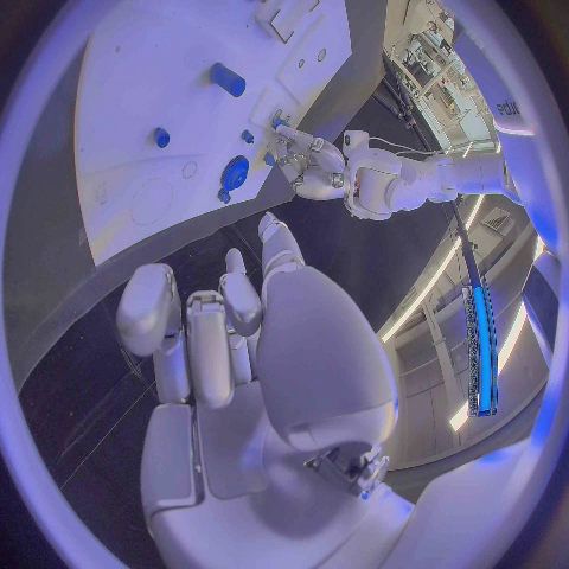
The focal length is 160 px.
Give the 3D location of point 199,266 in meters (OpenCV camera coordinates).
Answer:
(-0.370, -0.066, 0.692)

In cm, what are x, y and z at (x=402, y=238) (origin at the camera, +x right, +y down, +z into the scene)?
(85.5, -25.0, 89.5)

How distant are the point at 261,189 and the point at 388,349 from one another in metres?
2.506

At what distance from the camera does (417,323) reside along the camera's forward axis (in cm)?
200.1

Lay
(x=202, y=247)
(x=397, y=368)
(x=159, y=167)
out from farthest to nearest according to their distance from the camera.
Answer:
(x=397, y=368) > (x=202, y=247) > (x=159, y=167)

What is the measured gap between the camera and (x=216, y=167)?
219 millimetres

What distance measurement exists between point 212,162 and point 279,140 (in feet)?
0.488

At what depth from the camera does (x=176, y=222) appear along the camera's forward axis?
227 millimetres

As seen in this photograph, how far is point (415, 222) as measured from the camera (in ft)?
2.776

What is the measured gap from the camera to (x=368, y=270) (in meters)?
0.994

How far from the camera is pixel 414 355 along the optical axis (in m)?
1.956

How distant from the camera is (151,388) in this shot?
46.8cm

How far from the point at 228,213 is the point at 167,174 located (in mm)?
223

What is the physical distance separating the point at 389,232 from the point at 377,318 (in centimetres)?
51.2

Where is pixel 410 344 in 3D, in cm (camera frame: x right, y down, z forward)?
(214.1, 78.8, 200.1)

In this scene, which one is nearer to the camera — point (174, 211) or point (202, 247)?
point (174, 211)

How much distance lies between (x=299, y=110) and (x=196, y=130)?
23.0 cm

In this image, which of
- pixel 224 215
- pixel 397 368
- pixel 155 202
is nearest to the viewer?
pixel 155 202

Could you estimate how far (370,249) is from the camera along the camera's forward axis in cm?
95.4

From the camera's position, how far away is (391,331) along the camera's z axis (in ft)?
5.852

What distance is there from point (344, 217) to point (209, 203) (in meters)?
0.878

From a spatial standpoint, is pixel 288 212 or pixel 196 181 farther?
pixel 288 212

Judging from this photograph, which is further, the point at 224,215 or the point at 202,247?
the point at 202,247
